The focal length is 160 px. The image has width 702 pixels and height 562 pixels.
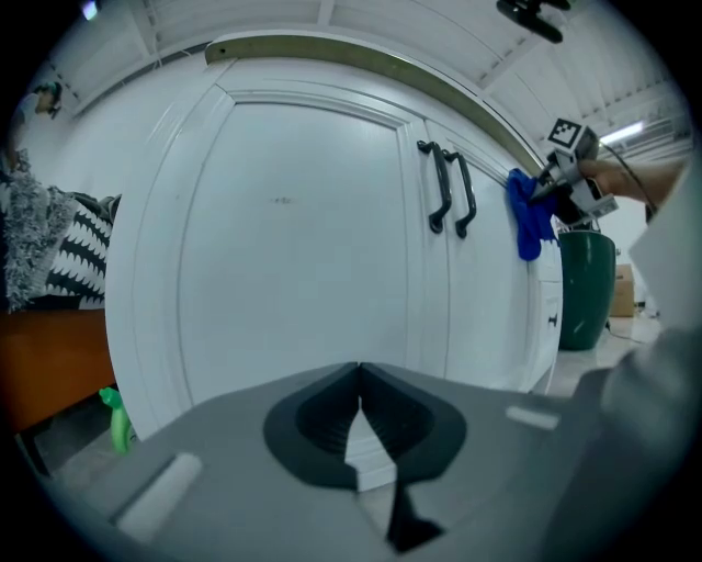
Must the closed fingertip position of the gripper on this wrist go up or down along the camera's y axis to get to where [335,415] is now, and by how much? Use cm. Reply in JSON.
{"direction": "down", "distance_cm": 2.0}

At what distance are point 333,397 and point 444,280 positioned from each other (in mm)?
142

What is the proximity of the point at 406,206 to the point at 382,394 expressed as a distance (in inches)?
6.09

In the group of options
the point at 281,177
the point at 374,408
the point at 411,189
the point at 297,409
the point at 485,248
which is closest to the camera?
the point at 297,409

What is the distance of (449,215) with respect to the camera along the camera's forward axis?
0.160m

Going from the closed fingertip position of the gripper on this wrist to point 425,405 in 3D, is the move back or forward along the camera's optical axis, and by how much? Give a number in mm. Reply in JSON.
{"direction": "back", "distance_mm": 56}

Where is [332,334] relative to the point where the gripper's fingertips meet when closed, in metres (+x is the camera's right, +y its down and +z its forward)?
(-0.024, -0.012, 0.012)

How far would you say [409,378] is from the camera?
7.9 cm

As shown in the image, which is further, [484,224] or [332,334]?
[484,224]

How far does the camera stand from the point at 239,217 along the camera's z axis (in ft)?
0.353

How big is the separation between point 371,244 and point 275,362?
12.0 centimetres

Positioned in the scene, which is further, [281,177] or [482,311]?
[482,311]

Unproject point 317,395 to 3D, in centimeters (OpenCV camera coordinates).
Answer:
(-1.6, 5.2, 6.5)

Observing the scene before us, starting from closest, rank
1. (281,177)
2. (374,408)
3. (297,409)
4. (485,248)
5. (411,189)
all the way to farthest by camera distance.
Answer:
(297,409) < (374,408) < (281,177) < (411,189) < (485,248)

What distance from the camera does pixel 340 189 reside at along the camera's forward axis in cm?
13.2

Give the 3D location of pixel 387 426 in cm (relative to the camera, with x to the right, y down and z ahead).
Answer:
(2.0, 8.4, 7.6)

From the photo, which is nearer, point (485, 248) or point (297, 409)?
point (297, 409)

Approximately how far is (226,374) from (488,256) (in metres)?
0.304

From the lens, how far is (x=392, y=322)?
136 millimetres

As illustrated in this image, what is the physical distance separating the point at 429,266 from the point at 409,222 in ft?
0.150

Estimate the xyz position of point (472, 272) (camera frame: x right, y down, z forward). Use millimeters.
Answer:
(137, -9, 167)

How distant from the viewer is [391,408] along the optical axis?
0.073 metres

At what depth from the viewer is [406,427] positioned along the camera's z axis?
0.203 ft

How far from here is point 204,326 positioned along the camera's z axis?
0.095 m

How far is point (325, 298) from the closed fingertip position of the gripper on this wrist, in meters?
0.051

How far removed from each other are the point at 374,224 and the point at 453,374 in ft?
0.587

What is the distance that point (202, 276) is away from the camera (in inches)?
3.83
